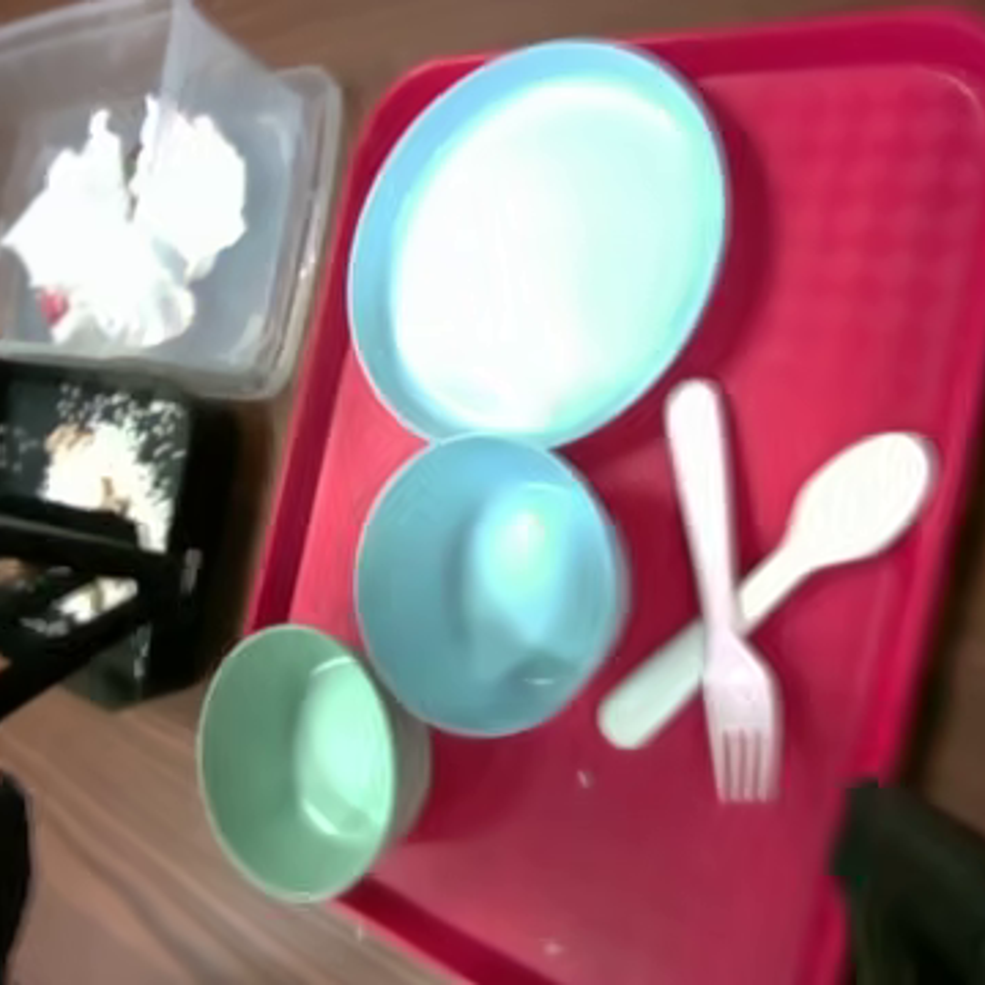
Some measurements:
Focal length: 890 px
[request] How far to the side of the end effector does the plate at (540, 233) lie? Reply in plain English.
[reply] The sideways correction needed to align the end effector with the plate at (540, 233) is 47 mm to the right.
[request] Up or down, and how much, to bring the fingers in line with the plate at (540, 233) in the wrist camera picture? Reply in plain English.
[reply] The tool-frame vertical offset from the gripper line to the plate at (540, 233) comes out to 9 mm up.
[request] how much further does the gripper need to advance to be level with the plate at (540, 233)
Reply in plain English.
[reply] Counting only the direction the gripper points, the plate at (540, 233) is ahead of the jaw tips by 343 mm.
